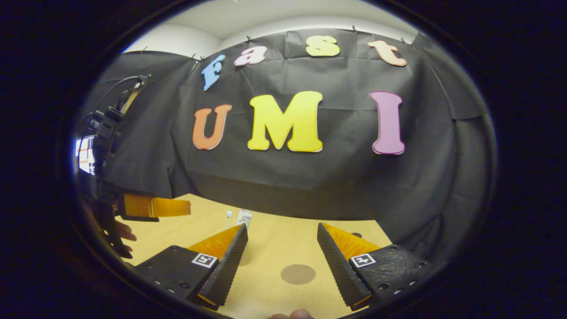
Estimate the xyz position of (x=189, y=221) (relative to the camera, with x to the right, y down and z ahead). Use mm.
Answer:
(-395, 272, 444)

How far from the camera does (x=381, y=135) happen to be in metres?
0.466

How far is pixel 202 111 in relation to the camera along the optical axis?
0.730 meters

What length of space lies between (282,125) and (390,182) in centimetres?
55.4

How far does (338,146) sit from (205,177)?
702mm

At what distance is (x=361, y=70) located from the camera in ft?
1.576

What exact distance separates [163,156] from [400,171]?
152.7 cm

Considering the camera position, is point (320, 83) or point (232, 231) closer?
point (232, 231)

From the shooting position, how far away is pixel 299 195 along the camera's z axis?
0.583 m

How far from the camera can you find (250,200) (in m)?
0.638

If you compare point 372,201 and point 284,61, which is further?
point 284,61

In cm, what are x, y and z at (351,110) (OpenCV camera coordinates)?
(28.5, -25.4, 51.6)

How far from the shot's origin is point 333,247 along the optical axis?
9.1cm

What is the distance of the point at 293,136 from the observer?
23.58 inches

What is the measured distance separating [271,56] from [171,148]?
1059mm

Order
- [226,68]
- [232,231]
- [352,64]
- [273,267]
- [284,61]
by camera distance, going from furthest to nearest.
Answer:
[226,68]
[284,61]
[352,64]
[273,267]
[232,231]

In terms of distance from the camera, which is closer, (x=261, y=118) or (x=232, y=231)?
(x=232, y=231)

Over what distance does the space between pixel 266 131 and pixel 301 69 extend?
1.394 ft

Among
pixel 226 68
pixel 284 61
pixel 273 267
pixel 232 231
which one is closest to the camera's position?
pixel 232 231

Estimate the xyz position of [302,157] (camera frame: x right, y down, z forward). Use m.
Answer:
(0.076, -0.027, 0.584)

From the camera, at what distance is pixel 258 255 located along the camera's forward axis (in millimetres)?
324

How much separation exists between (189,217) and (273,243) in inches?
15.20

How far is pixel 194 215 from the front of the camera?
49.8 centimetres
